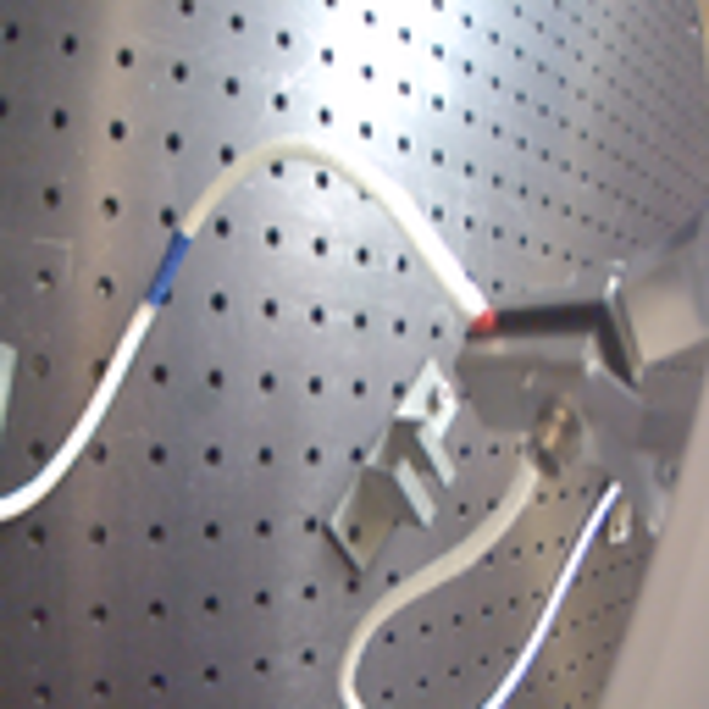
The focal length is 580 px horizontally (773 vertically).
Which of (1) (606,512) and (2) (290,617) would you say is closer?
(2) (290,617)

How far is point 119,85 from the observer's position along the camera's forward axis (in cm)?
21.6

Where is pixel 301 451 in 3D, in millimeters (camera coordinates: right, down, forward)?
(-26, 32, 265)

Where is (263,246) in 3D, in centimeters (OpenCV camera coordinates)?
(-4.3, -3.7, 25.4)

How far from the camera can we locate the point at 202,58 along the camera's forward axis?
0.777ft

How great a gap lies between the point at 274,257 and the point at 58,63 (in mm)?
114

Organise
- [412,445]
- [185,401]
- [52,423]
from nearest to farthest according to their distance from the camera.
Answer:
1. [52,423]
2. [185,401]
3. [412,445]

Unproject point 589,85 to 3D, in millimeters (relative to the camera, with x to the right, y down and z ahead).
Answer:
(179, -159, 410)

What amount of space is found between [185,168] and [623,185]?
0.354 metres

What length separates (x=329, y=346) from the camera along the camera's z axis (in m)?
0.274

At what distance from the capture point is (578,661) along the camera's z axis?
39.5 centimetres

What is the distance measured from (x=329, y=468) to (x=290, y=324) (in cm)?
5.4

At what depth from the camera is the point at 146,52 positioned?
0.222 metres

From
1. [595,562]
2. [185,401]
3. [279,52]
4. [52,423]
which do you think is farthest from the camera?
[595,562]

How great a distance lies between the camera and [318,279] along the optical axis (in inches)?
10.65

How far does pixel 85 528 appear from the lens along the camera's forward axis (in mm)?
208

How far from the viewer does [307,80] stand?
26.7 centimetres

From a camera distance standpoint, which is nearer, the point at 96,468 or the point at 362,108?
the point at 96,468

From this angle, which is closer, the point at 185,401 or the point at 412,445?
the point at 185,401

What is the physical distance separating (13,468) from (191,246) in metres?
0.099

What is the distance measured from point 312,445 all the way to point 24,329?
13.3 cm

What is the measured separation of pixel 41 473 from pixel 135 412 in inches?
1.69

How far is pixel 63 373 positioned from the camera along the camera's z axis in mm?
204
